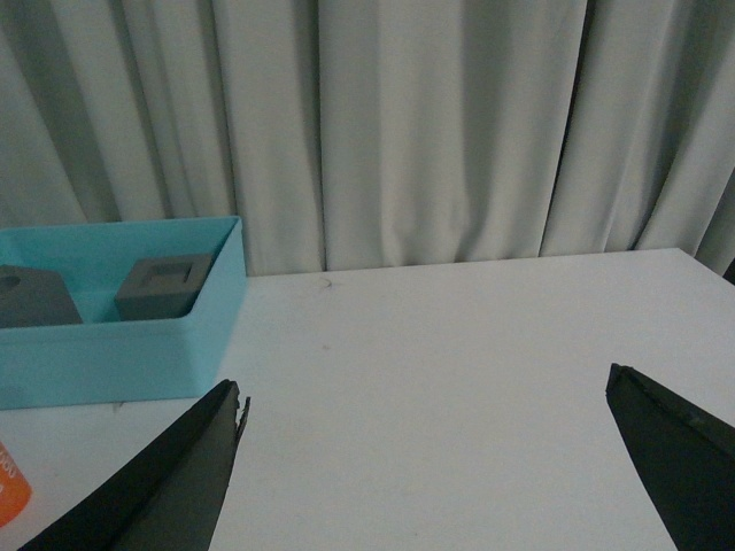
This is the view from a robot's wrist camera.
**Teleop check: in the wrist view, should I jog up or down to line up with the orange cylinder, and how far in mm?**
250 down

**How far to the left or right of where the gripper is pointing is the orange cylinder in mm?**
282 left

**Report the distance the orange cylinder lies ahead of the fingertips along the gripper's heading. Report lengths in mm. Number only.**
148

